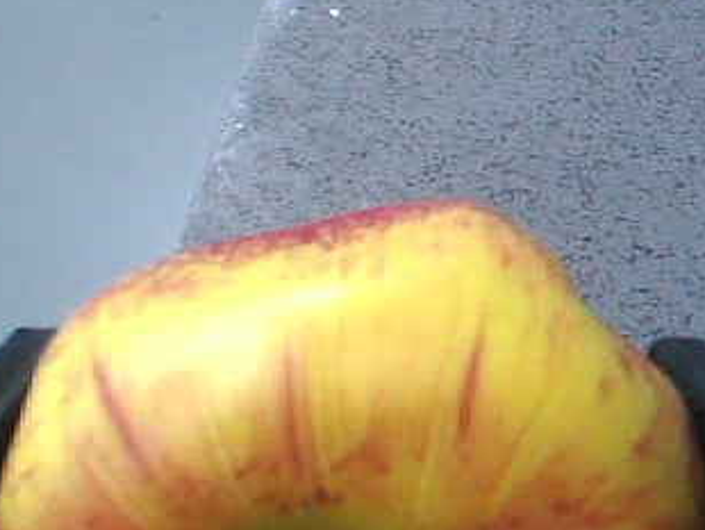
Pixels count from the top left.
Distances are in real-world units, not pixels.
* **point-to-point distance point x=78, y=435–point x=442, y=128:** 18.1 inches
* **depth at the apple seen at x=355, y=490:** 3.5 inches
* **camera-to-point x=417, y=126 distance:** 21.3 inches
